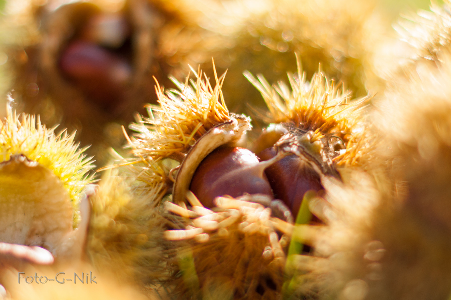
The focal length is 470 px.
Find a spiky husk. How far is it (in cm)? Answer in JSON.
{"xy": [174, 129], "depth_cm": 16.6}
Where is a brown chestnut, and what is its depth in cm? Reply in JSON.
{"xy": [229, 175], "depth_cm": 15.0}
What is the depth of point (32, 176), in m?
0.153
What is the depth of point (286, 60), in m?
0.225
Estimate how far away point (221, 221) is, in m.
0.138
